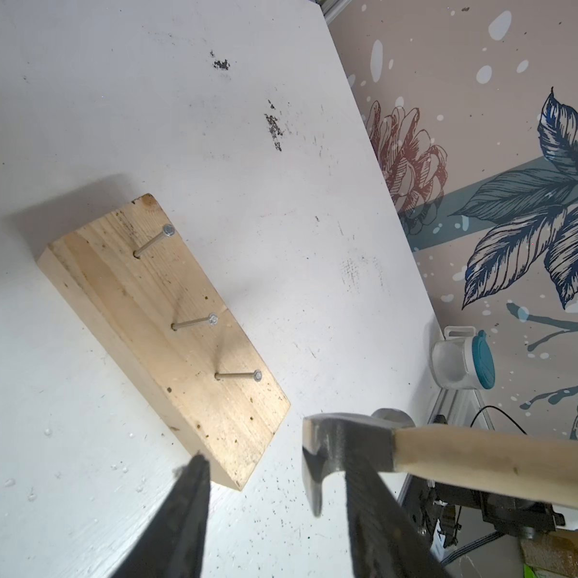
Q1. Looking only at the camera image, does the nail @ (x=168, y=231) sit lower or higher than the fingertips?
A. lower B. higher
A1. B

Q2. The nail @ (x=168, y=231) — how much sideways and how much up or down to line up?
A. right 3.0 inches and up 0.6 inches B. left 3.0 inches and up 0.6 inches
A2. B

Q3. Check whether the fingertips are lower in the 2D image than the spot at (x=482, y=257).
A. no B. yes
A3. B

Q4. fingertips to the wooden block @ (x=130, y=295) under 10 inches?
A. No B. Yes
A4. B

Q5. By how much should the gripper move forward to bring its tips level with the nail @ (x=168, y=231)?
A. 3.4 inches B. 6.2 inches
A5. B

